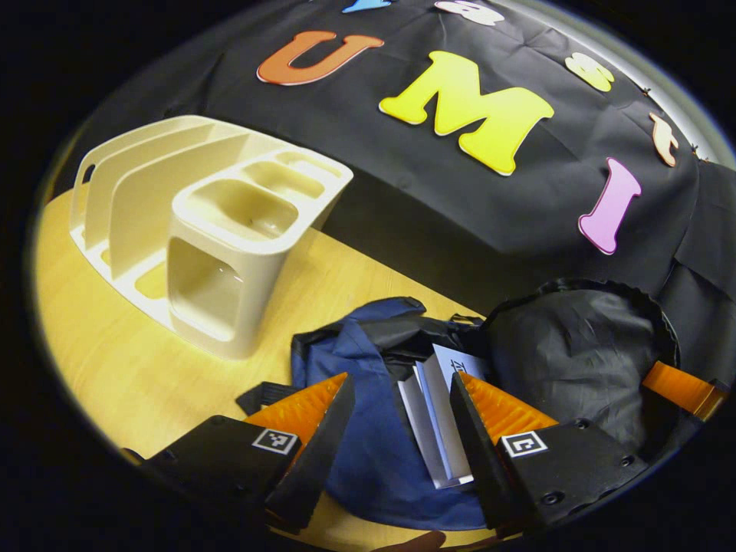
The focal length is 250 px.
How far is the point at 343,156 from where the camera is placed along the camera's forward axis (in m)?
0.454

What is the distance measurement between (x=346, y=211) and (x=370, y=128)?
0.217 metres

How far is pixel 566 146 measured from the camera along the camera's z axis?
34.4 cm

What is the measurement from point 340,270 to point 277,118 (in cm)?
43.8

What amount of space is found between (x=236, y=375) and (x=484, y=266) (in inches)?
20.61

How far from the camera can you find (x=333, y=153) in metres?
0.454

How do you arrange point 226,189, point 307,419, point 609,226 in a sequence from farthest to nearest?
point 609,226, point 226,189, point 307,419

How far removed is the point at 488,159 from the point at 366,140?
0.265 meters

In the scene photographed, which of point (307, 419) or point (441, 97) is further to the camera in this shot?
point (441, 97)

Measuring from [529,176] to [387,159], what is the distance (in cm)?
31.5

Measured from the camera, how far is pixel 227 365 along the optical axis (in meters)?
0.185

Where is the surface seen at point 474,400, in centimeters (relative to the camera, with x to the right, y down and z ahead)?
(5.1, 7.3, 10.0)

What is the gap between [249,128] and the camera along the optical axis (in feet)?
1.407

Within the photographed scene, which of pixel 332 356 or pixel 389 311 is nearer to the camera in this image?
pixel 332 356

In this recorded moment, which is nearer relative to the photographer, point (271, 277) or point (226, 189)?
point (271, 277)

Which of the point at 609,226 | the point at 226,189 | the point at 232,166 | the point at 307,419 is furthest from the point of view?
the point at 609,226

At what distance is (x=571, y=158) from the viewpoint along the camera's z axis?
348 millimetres

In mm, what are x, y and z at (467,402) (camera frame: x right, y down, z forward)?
(47, 73, 99)

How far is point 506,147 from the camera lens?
397mm

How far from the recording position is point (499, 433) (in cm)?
6.7

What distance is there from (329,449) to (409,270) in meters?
0.495

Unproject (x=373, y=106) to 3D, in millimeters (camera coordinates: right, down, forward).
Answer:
(-9, -414, 405)

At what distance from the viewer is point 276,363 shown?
0.697 feet
